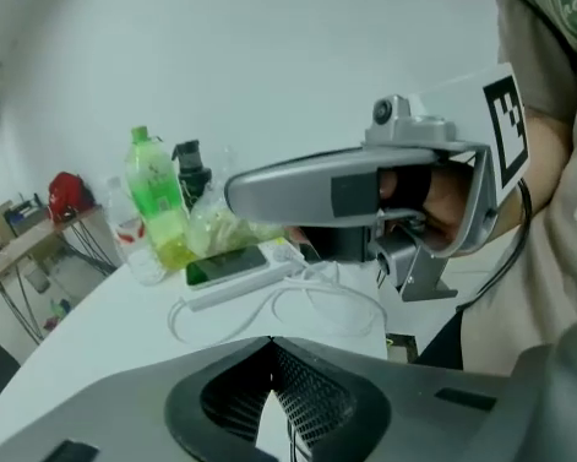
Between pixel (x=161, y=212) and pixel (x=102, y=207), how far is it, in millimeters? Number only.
1201
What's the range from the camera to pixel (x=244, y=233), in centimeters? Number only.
37.7
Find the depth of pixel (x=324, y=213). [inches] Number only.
3.4
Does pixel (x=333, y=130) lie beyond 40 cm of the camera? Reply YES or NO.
YES
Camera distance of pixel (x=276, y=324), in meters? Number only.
0.272
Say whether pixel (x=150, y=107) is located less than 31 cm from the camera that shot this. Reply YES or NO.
NO
